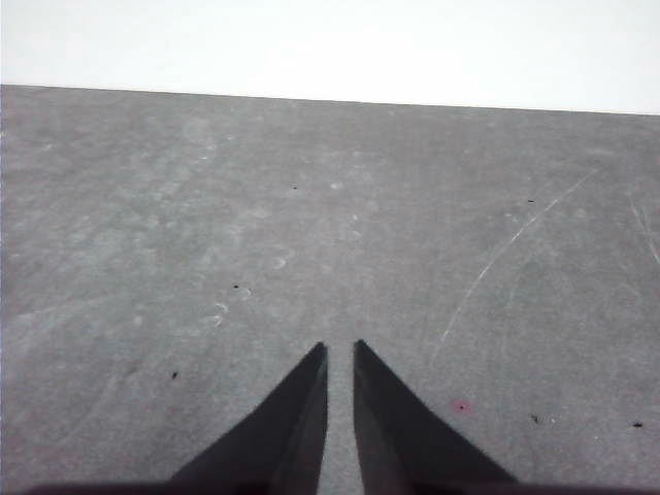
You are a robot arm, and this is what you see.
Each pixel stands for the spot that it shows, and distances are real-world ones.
The vector from pixel 620,136 to pixel 34,225 has a length of 663 millimeters.
The range from the camera to pixel 492,476 is 67 millimeters.
The depth gap between pixel 34,225 and the farther pixel 330,162 is 123 millimeters.
Seen from the camera, pixel 620,136 lies at a depth of 601 millimeters.
